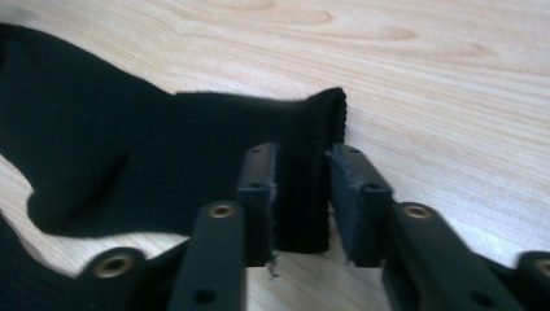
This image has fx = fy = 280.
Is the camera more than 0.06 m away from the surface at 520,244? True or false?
true
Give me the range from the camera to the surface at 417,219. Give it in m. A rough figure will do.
0.07
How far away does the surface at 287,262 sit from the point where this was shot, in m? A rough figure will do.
0.11
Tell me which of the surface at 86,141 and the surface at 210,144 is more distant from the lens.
surface at 86,141
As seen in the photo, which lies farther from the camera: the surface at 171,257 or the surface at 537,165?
surface at 537,165
